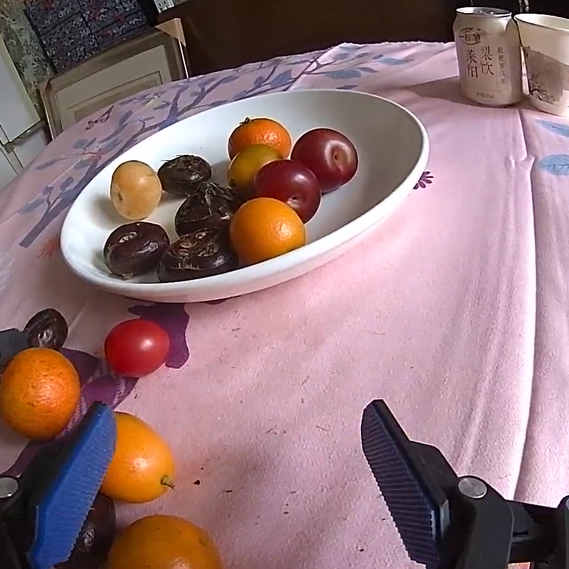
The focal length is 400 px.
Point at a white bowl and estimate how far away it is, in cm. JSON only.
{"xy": [402, 131], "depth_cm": 23.9}
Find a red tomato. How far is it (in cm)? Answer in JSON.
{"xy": [137, 347], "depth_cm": 18.4}
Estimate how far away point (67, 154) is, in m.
0.533
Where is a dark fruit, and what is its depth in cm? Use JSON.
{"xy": [46, 327], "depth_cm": 21.6}
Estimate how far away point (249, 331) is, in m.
0.198
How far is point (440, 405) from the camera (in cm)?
13.7
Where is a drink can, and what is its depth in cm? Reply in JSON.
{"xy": [487, 55], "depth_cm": 25.1}
